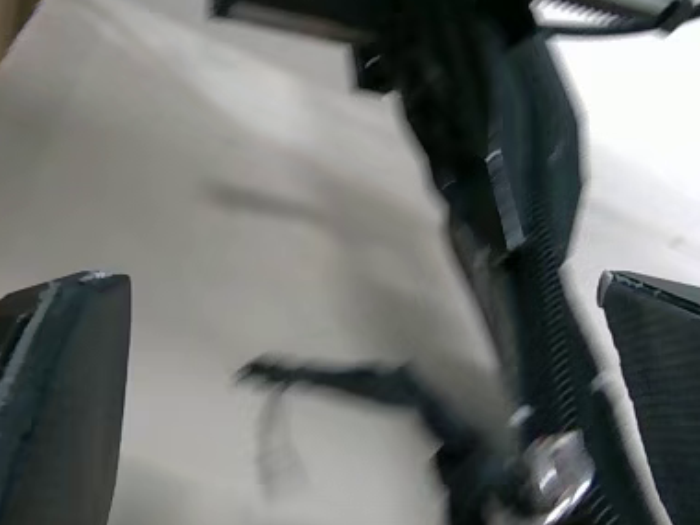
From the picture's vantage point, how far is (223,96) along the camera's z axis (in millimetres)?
281

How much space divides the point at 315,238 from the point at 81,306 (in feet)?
0.545

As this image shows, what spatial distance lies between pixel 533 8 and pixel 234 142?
128 mm

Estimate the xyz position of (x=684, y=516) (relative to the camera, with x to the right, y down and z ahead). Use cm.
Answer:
(3.9, 3.0, 9.0)

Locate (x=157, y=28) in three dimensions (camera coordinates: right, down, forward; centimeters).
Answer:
(-8.1, -9.8, 29.3)

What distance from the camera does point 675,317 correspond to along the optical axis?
0.088 meters

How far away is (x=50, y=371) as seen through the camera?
67 mm

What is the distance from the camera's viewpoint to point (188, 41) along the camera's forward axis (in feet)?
0.967

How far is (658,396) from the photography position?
0.095m

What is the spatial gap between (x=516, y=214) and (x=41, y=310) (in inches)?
3.44

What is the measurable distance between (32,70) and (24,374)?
8.69 inches

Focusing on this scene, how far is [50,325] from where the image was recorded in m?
0.072

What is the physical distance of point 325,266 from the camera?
235 mm

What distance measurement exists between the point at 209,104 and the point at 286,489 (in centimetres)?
15.5

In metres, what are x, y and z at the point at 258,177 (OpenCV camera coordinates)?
(-0.033, -0.030, 0.256)

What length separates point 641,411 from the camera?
0.329 feet

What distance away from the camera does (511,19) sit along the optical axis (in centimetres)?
16.6
